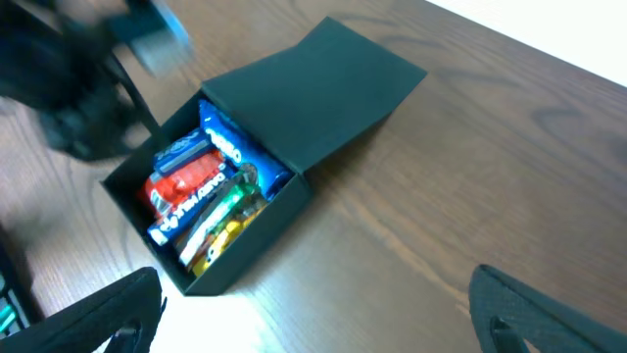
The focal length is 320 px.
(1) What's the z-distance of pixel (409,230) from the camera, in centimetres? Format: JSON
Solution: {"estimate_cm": 38.7}
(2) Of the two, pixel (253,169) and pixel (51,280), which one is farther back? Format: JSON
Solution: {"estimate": "pixel (51,280)"}
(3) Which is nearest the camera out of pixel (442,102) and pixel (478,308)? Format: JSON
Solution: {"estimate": "pixel (478,308)"}
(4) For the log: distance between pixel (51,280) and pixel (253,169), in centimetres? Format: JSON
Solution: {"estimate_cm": 36.4}
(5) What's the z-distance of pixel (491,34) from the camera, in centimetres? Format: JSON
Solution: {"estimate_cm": 46.2}
